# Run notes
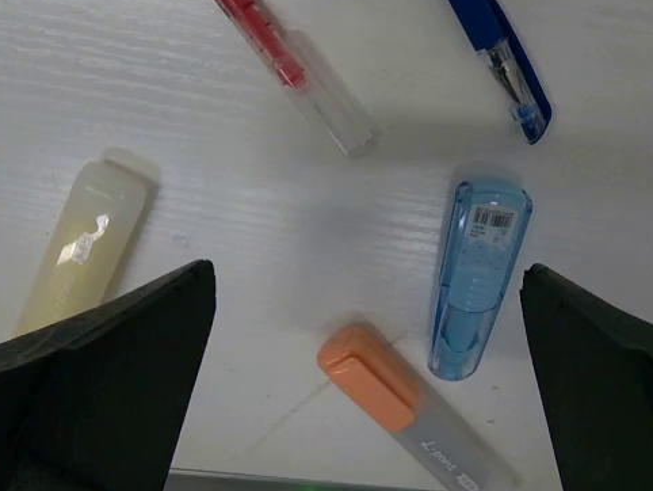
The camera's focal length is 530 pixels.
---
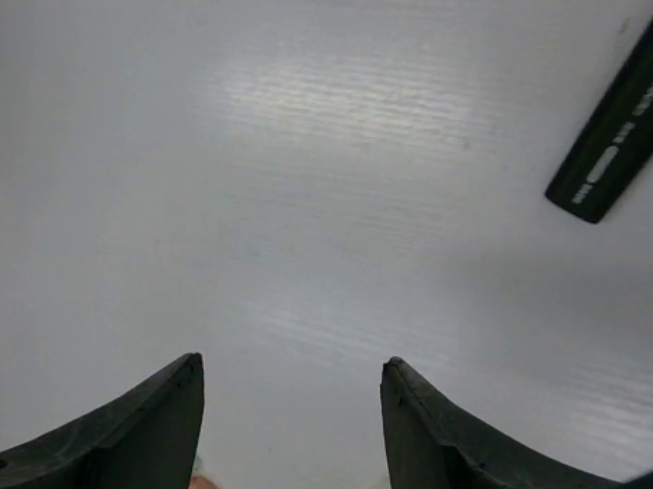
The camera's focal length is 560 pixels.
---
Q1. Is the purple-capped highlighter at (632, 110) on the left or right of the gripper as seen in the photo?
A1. right

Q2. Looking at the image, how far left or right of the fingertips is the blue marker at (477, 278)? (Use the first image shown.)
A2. right 38 millimetres

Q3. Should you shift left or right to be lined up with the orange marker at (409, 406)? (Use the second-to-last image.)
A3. right

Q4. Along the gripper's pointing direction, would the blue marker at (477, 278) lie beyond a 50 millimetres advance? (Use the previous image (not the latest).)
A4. no

